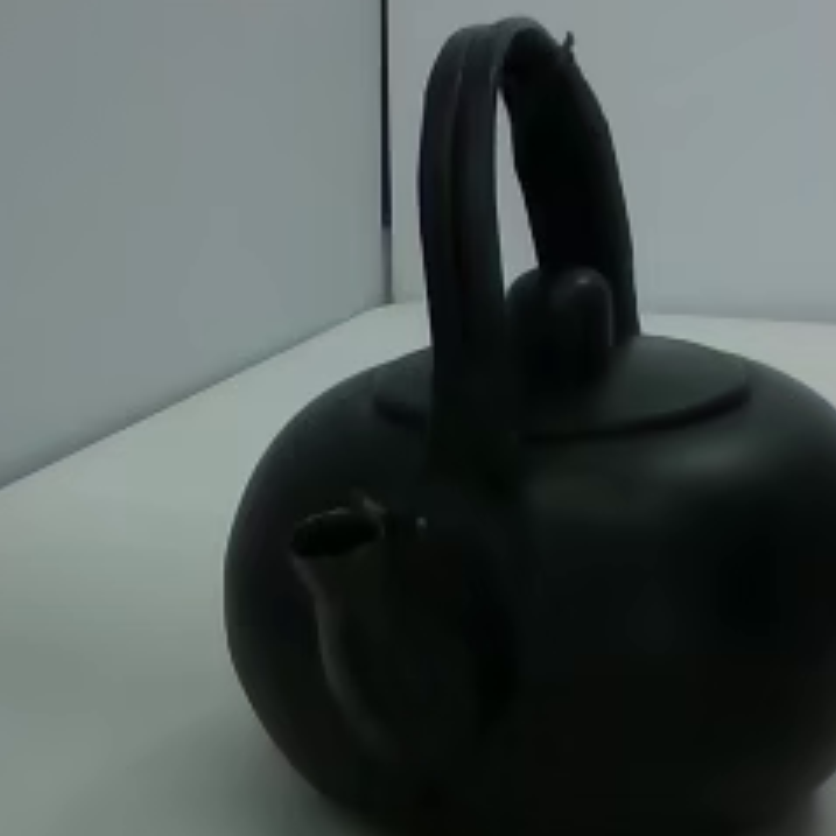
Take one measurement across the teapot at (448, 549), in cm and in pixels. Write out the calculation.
Real size ≈ 11.2 cm
Edge pixels: (249, 696), (720, 350)
Apparent size = √((720 − 249)² + (696 − 350)²) = 584 px
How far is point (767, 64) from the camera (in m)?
0.769
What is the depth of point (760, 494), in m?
0.376
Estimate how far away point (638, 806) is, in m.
0.388
